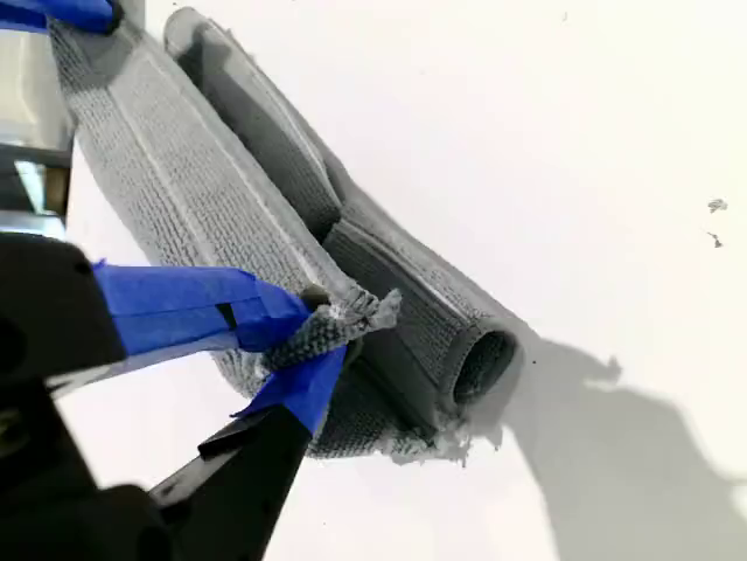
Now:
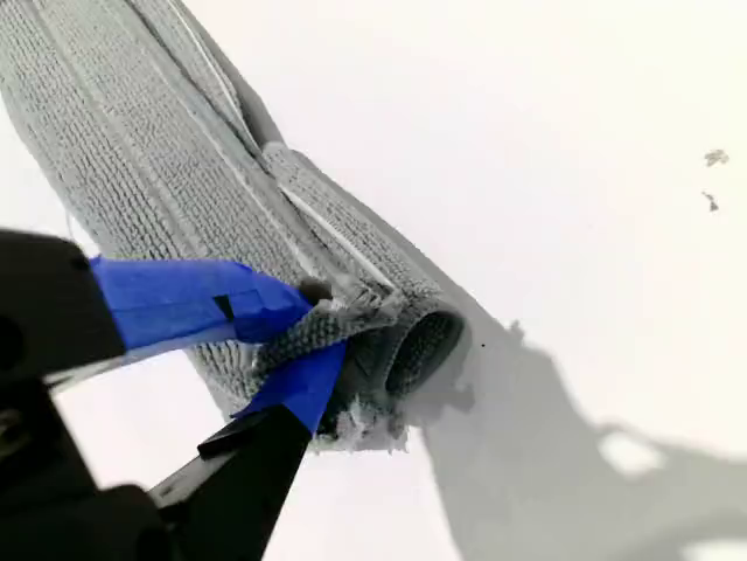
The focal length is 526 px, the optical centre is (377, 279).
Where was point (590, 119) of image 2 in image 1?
[616, 177]
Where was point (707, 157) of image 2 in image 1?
[710, 205]
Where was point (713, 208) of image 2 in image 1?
[718, 245]
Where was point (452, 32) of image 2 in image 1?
[503, 112]
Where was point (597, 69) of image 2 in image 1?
[619, 139]
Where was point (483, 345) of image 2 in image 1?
[534, 362]
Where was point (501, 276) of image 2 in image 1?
[549, 304]
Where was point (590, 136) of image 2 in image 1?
[617, 190]
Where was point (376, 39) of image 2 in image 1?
[442, 117]
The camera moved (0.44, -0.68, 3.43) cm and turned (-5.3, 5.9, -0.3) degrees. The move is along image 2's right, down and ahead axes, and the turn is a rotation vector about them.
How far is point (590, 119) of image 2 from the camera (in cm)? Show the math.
In image 1: (616, 177)
Lens distortion: small
Without the rotation = (616, 177) rotated by (5.3, -5.9, 0.3) degrees = (558, 132)
Parallax in x = 558 - 590 = -32 px
Pixels from centre = 558 - 377 = 181 px
Depth = (focal length · move right - pixels from centre · move ahead) / parallax = (526 · 0.44 - 181 · 3.43) / (-32) = (231.44 - 620.83) / (-32) = -389.39 / (-32) = 12.2 cm
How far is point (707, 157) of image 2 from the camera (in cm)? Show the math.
In image 1: (710, 205)
Lens distortion: small
Without the rotation = (710, 205) rotated by (5.3, -5.9, 0.3) degrees = (644, 162)
Parallax in x = 644 - 707 = -63 px
Pixels from centre = 644 - 377 = 267 px
Depth = (focal length · move right - pixels from centre · move ahead) / parallax = (526 · 0.44 - 267 · 3.43) / (-63) = (231.44 - 915.81) / (-63) = -684.37 / (-63) = 10.9 cm
